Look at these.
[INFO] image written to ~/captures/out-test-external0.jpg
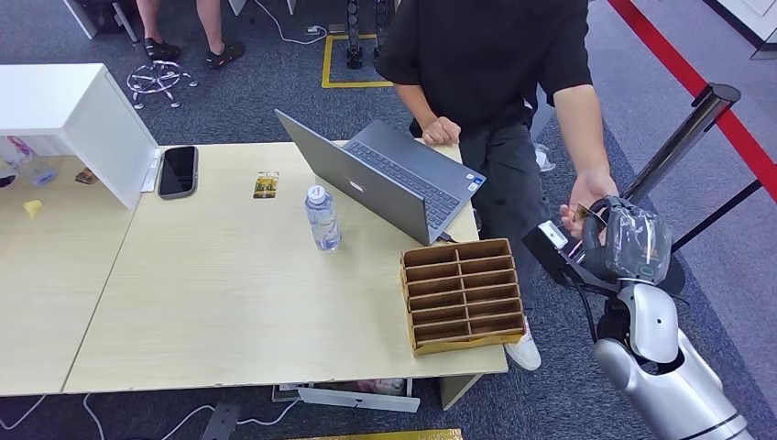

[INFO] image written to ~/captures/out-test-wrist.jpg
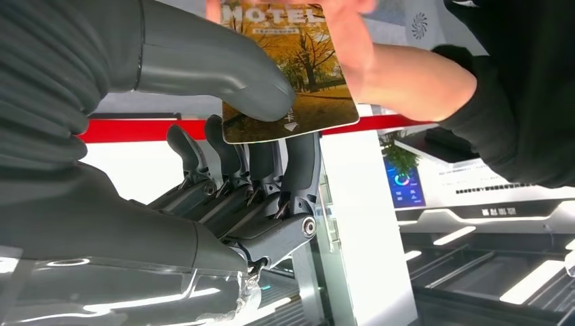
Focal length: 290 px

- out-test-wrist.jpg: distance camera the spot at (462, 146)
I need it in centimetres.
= 83.0
